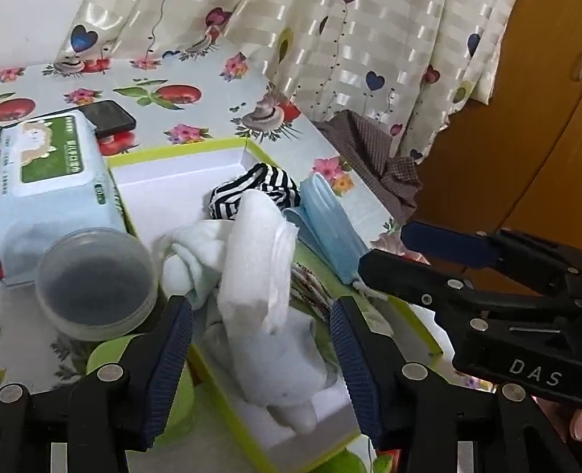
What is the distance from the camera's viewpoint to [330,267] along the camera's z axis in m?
0.262

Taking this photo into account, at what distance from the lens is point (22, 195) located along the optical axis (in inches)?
6.97

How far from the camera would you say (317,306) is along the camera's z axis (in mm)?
224

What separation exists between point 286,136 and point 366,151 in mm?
315

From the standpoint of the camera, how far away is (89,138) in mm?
236

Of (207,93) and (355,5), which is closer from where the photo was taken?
(207,93)

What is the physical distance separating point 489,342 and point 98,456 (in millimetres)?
113

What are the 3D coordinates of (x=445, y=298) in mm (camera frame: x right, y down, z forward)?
(63, 25, 131)

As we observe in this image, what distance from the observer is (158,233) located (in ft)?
0.893

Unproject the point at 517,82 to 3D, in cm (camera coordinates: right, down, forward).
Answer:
(61.7, -39.2, 72.1)

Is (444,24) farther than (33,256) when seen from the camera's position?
Yes

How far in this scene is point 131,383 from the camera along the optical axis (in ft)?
0.240

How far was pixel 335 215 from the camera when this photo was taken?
26.1cm

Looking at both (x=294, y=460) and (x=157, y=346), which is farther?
(x=294, y=460)

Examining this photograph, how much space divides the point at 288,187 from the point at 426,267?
179mm

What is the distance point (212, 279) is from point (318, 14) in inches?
21.11

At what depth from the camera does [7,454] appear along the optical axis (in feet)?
0.135

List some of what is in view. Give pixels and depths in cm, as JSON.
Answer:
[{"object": "rolled white towel", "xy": [257, 261], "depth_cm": 19.3}, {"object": "box", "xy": [306, 446], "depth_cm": 18.7}]
